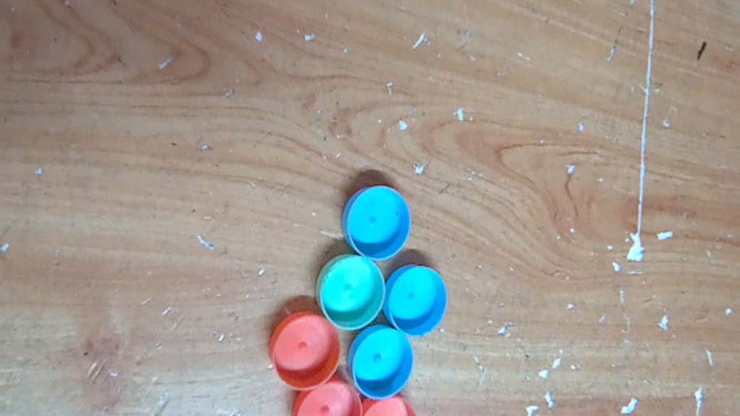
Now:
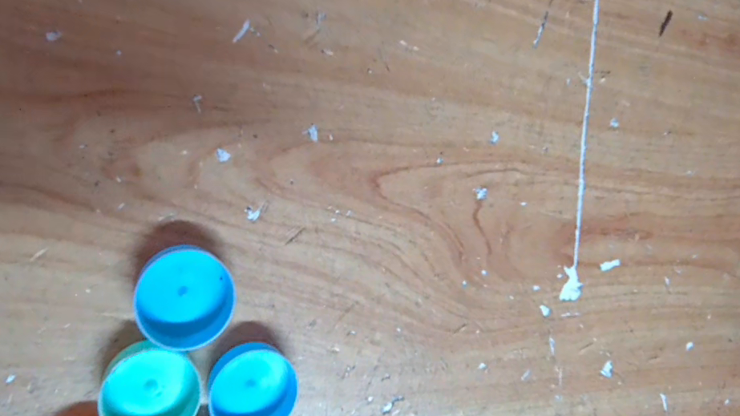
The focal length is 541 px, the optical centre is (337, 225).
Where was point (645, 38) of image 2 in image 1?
[687, 61]
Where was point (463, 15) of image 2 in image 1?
[560, 37]
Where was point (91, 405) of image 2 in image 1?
[308, 299]
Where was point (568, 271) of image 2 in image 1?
[633, 237]
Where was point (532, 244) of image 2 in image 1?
[607, 212]
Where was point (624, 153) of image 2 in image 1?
[674, 147]
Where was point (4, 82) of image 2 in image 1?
[278, 66]
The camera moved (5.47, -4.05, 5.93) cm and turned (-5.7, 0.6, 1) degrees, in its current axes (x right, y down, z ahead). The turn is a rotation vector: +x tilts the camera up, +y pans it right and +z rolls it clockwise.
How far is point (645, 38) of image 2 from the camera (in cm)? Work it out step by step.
In image 1: (687, 61)
Lens distortion: small, but non-square pixels can throw off triangulation
Estimated depth ≈ 20.3 cm
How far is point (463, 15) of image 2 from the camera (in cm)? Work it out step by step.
In image 1: (560, 37)
Lens distortion: small, but non-square pixels can throw off triangulation
Estimated depth ≈ 17.2 cm
